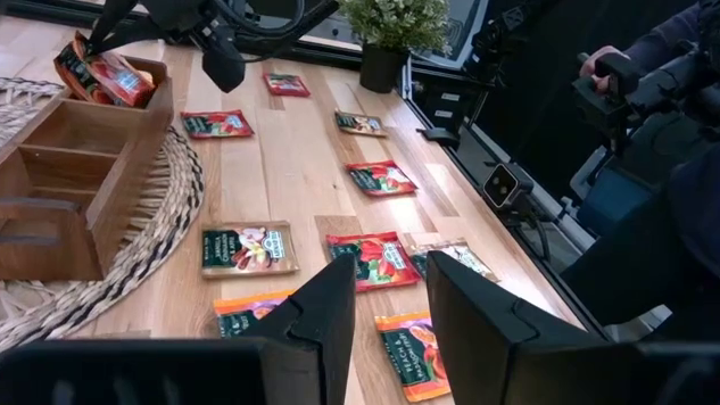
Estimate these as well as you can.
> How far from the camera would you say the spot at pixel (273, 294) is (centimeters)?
The depth is 28 cm.
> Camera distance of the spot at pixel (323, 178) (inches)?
The camera is 17 in from the spot at pixel (323, 178).
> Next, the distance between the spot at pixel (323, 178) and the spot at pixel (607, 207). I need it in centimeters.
About 120 cm apart.
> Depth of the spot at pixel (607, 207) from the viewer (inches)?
Somewhere near 49 in.
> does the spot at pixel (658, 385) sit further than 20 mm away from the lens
Yes.
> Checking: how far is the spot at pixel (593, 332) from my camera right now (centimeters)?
I'd say 34 cm.
